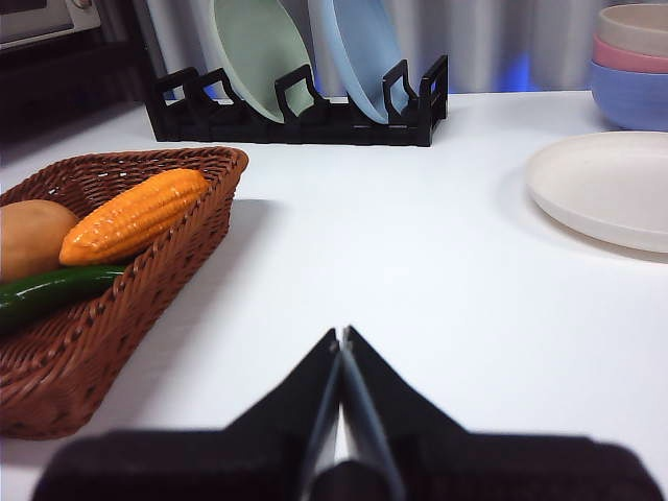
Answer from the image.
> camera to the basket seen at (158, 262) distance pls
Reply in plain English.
The camera is 10.7 inches from the basket seen at (158, 262).
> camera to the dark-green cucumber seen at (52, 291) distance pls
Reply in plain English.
The camera is 11.9 inches from the dark-green cucumber seen at (52, 291).
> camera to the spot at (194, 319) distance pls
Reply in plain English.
The camera is 12.4 inches from the spot at (194, 319).
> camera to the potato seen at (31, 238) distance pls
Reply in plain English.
The camera is 12.2 inches from the potato seen at (31, 238).
